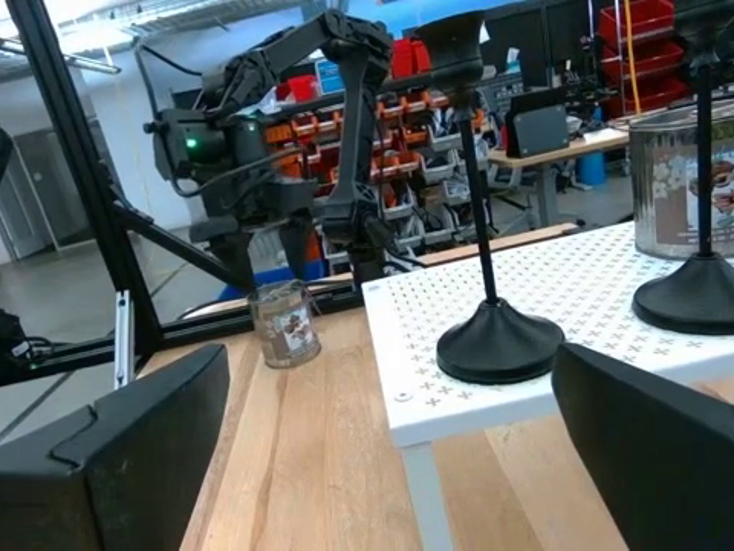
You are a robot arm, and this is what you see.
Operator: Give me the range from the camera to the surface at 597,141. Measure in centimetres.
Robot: 225.4 cm
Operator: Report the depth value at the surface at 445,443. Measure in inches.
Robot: 16.7 in
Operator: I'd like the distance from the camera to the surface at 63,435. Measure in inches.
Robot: 2.5 in
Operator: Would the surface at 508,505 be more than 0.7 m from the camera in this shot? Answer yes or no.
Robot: no
